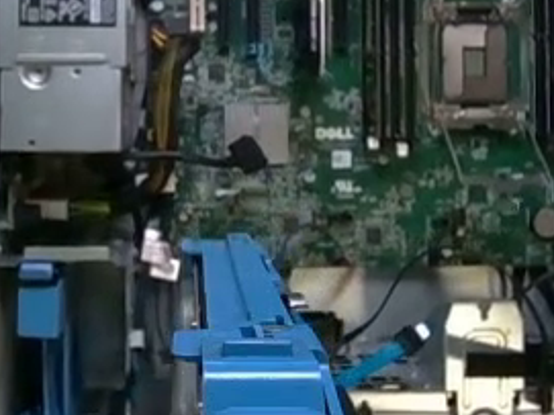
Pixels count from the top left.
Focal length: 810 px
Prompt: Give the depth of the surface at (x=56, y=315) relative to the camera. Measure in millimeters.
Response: about 421 mm

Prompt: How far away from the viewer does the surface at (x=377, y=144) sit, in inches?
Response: about 22.0 in

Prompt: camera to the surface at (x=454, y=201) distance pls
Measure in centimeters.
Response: about 59.1 cm

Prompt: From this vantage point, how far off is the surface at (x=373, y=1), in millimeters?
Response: about 553 mm

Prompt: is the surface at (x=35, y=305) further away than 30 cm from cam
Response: yep

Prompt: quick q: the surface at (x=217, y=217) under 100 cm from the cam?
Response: yep

